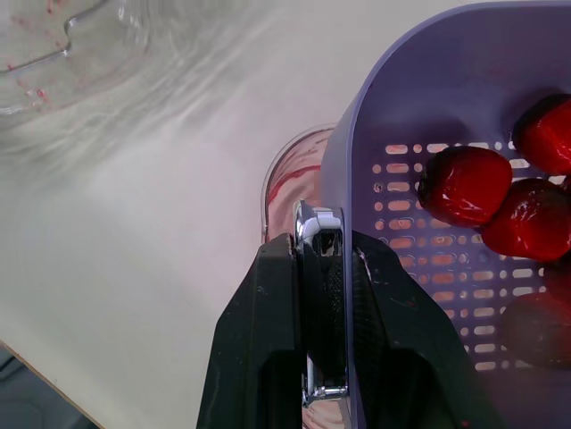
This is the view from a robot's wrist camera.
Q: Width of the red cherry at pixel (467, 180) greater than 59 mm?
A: no
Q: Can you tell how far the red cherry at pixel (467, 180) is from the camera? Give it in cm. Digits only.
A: 12.2
